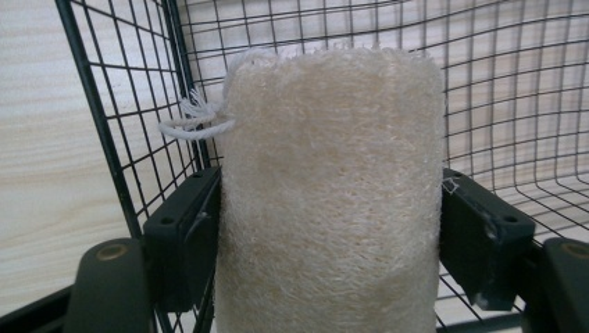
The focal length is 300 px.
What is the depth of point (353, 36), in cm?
15.3
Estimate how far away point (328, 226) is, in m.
0.070
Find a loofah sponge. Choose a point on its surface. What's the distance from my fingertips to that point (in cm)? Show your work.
Where the fingertips would meet: pixel (320, 186), depth ~ 11.4 cm
Loofah sponge: pixel (332, 144), depth ~ 6.9 cm
Forward = object depth - fingertip depth = 6.9 - 11.4 = -4.5 cm
Right of the fingertips ~ -0.1 cm
Down from the fingertips ~ -1.2 cm
Straight-line distance = sqrt(forward**2 + right**2 + down**2) = sqrt((-4.5)**2 + (-0.1)**2 + (-1.2)**2) = 4.7 cm
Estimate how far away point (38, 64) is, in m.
0.142
